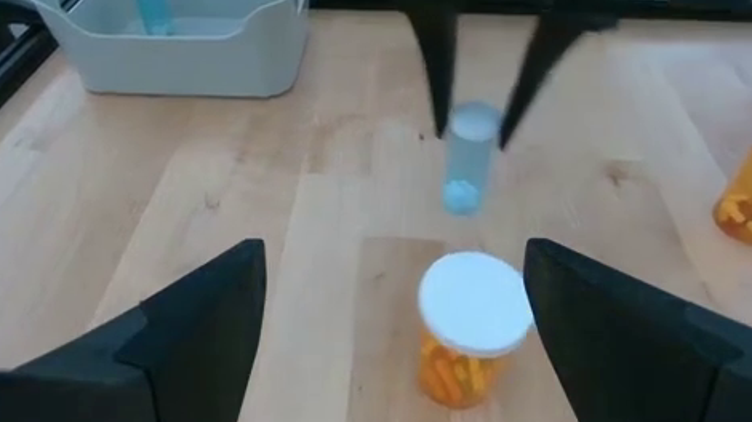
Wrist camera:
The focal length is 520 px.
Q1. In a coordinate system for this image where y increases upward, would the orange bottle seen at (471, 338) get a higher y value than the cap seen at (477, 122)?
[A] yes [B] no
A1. B

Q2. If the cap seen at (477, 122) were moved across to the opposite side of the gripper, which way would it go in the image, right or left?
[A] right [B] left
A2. B

